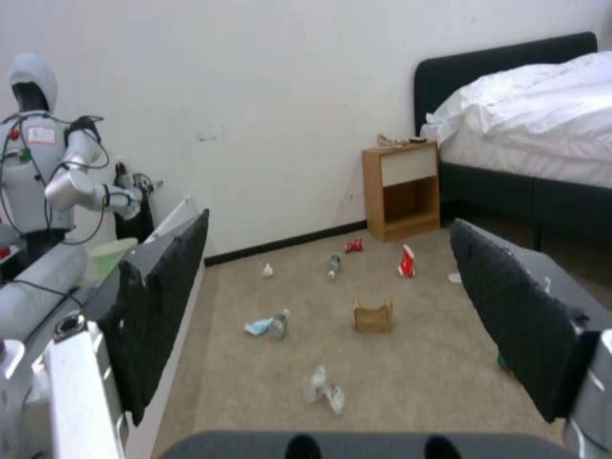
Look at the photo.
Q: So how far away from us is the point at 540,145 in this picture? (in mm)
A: ~1275 mm
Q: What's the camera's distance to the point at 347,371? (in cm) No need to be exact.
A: ~110 cm
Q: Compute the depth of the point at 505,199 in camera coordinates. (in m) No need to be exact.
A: ~1.53 m
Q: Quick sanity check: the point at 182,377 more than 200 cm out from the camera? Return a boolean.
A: false
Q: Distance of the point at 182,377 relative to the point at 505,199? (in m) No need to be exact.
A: ~1.61 m
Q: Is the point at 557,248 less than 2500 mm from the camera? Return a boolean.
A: true
